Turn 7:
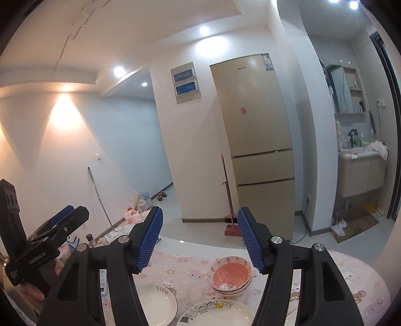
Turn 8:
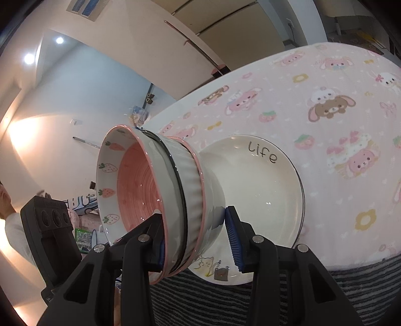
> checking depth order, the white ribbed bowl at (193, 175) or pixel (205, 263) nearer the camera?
white ribbed bowl at (193, 175)
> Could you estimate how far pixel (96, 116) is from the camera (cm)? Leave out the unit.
214.1
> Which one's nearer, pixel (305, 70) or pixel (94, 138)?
pixel (305, 70)
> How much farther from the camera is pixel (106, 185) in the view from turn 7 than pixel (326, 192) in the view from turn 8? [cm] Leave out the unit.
217.5
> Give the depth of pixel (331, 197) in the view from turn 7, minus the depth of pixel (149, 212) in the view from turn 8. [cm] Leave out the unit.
92.8
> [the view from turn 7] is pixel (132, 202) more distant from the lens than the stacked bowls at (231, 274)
Yep
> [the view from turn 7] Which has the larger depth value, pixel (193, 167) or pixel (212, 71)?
pixel (193, 167)
